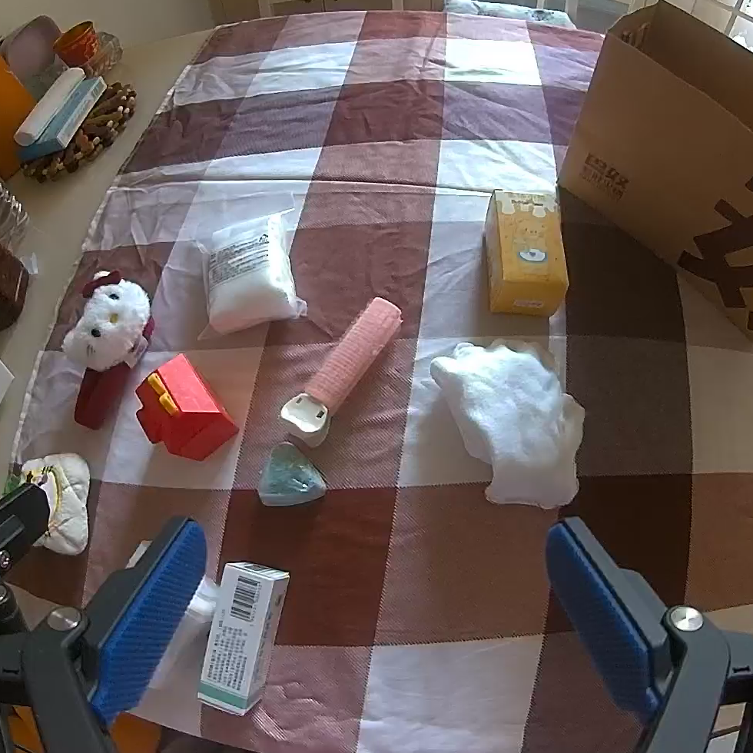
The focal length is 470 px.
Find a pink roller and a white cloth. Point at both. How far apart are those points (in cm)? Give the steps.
Pink roller: pixel (306, 415), depth ≈ 28.5 cm
White cloth: pixel (516, 419), depth ≈ 26.5 cm
Offset in the image plane ≈ 12.4 cm
Depth offset = 28.5 − 26.5 = 2.0 cm
Distance = √(offset in the image plane² + depth offset²) = √(12.4² + 2.0²) = 12.6 cm
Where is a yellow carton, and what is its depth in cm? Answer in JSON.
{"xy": [529, 280], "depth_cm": 28.8}
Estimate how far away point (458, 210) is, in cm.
36.2
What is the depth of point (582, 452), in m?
0.294
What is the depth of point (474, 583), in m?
0.272
